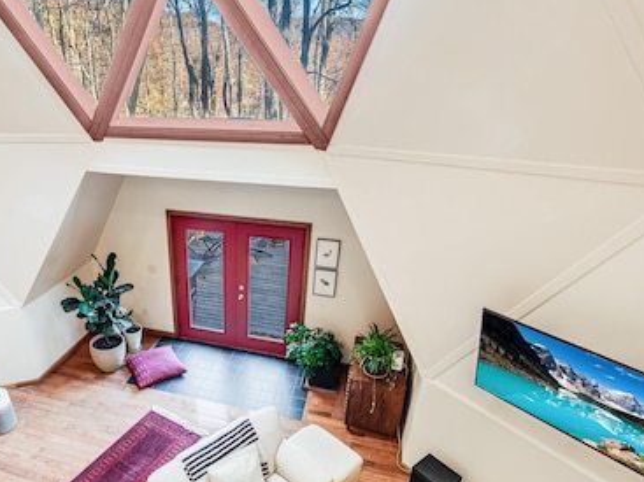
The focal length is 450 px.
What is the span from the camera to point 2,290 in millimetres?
4275

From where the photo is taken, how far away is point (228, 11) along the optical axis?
3.31 meters

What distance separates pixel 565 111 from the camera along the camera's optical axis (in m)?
2.83

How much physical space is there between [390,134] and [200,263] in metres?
3.17

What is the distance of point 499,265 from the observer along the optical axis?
335 cm

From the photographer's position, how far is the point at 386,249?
3.79m

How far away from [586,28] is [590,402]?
2.07 metres

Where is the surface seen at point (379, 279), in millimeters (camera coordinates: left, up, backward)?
(-434, -337, -3899)

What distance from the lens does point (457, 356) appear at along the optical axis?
12.3 feet

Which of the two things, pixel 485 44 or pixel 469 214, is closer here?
pixel 485 44

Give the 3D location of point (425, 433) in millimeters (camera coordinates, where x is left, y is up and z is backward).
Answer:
(-851, -1691, -4050)

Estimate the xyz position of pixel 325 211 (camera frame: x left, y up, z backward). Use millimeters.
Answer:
(18, 314, -5182)

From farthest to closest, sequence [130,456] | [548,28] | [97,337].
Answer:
1. [97,337]
2. [130,456]
3. [548,28]

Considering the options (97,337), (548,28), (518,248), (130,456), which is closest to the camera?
(548,28)

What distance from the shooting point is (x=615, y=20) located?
2.55 m

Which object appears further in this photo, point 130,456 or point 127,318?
point 127,318

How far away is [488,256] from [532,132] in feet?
2.77

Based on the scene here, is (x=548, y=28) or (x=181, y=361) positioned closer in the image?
(x=548, y=28)

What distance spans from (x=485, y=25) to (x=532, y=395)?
2.30m

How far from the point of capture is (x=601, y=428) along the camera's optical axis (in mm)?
3011

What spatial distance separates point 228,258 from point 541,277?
11.3 feet

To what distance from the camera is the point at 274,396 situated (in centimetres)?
514

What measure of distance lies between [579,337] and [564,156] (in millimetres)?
1127
